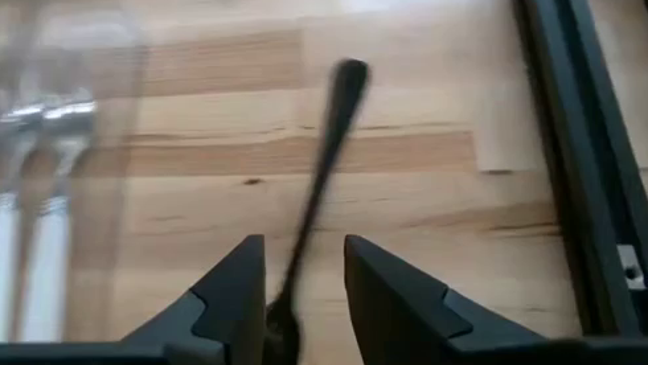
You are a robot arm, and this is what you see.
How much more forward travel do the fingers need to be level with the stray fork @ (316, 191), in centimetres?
Roughly 7.3 cm ahead of the tips.
